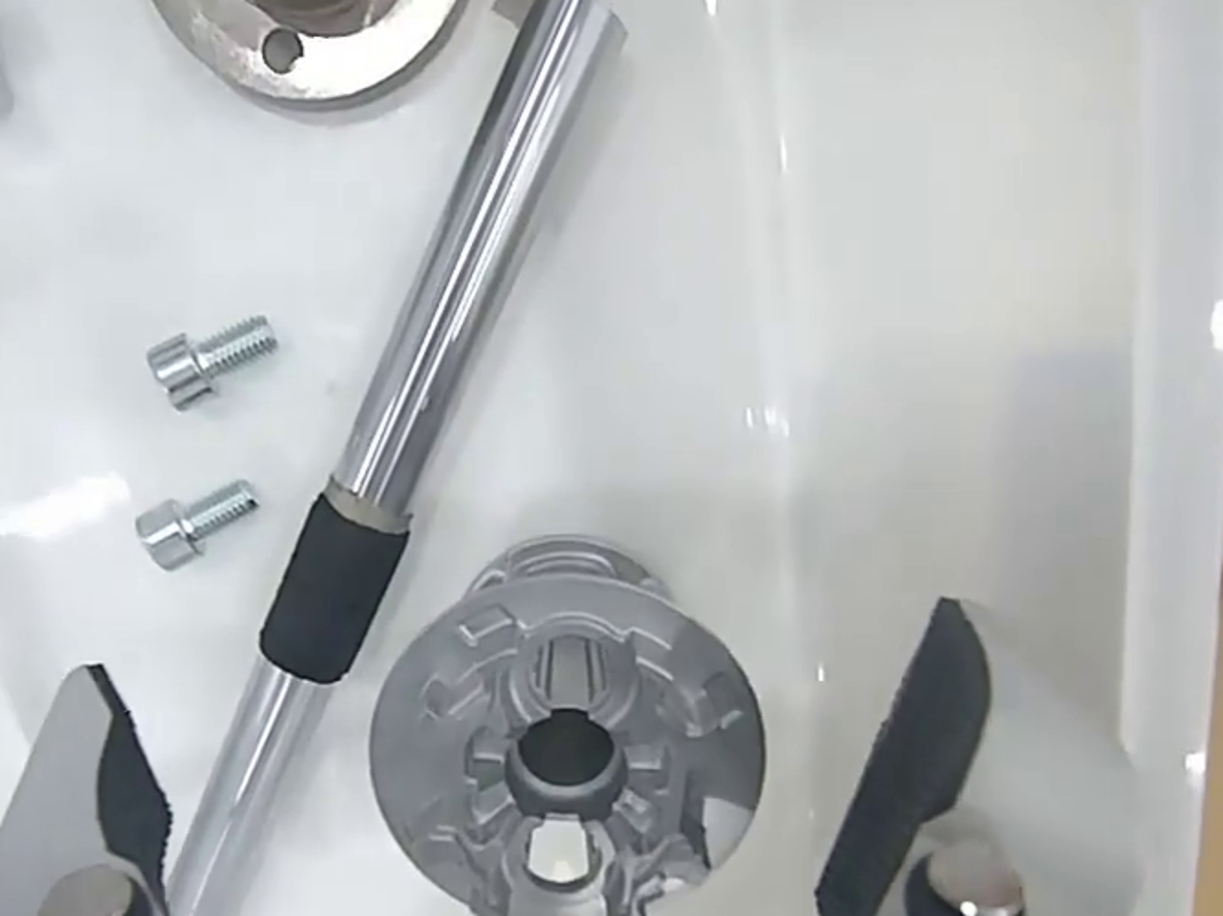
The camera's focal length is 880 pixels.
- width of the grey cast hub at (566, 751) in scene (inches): 1.9
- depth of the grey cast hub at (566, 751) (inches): 4.5
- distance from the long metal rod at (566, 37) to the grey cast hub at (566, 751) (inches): 4.7
